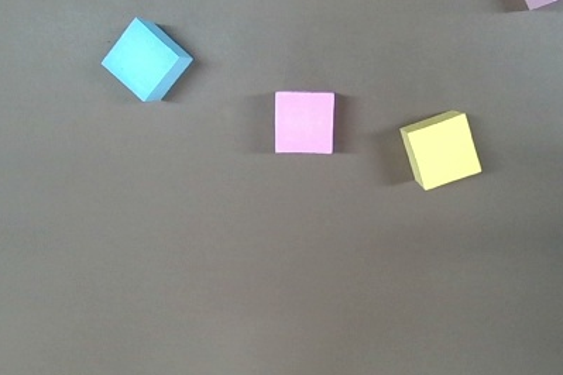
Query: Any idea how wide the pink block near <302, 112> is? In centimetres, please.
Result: 5.9 cm
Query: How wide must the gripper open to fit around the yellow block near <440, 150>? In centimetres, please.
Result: 6.4 cm
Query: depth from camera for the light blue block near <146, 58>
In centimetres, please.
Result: 55.7 cm
